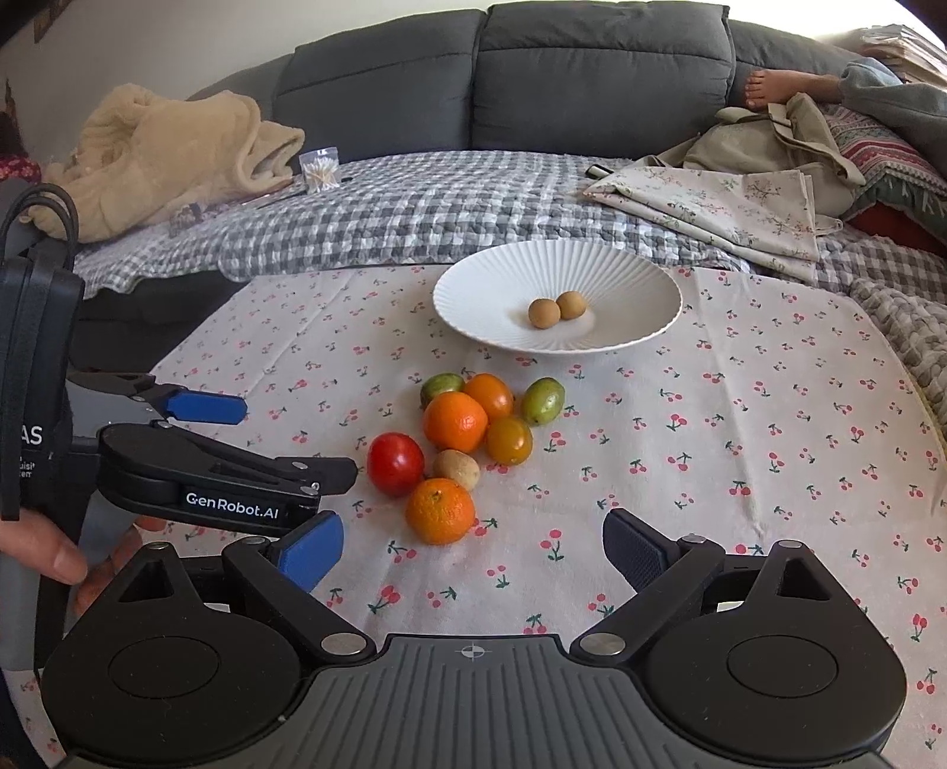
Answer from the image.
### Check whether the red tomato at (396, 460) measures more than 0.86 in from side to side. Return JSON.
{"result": true}

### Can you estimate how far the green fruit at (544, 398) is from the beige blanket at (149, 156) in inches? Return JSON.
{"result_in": 50.6}

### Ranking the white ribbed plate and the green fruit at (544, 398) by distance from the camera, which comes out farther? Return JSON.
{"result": "white ribbed plate"}

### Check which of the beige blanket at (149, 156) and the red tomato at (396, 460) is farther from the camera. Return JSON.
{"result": "beige blanket"}

